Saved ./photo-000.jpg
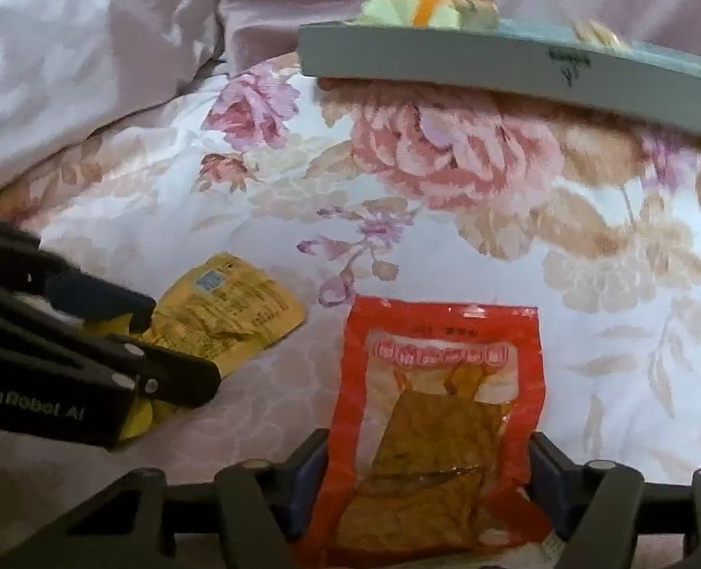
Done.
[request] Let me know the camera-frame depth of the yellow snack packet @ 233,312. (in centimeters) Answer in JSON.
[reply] {"answer_cm": 21.4}
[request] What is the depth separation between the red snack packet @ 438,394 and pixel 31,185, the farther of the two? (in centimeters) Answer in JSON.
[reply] {"answer_cm": 16.8}
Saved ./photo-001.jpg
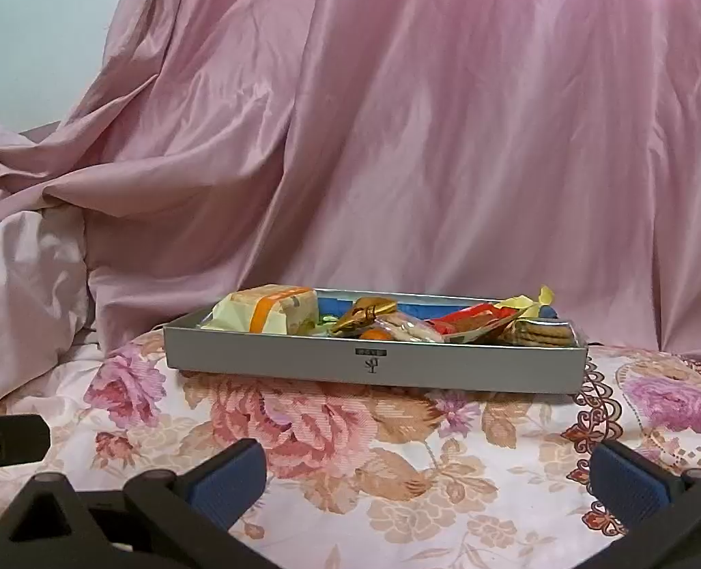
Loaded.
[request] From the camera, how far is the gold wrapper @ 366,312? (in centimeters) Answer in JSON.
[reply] {"answer_cm": 44.1}
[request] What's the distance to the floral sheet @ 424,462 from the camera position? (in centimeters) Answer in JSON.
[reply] {"answer_cm": 37.6}
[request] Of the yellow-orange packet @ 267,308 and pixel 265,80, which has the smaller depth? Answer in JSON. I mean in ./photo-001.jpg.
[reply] {"answer": "yellow-orange packet @ 267,308"}
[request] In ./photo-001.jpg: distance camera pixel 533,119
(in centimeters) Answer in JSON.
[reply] {"answer_cm": 61.2}
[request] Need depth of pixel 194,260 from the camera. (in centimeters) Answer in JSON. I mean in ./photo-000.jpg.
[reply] {"answer_cm": 26.0}
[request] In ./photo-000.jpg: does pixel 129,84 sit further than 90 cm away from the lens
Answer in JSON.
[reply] {"answer": false}
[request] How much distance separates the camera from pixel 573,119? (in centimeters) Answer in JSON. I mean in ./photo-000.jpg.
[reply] {"answer_cm": 27.8}
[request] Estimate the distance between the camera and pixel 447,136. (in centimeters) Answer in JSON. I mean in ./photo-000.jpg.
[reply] {"answer_cm": 31.7}
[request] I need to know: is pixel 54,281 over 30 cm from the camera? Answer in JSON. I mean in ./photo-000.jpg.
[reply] {"answer": false}
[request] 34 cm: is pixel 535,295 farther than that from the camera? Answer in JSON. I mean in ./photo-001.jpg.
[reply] {"answer": true}
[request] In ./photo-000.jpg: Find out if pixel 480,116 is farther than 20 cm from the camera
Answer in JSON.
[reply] {"answer": true}
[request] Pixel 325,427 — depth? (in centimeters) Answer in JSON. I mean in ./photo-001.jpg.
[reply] {"answer_cm": 40.4}
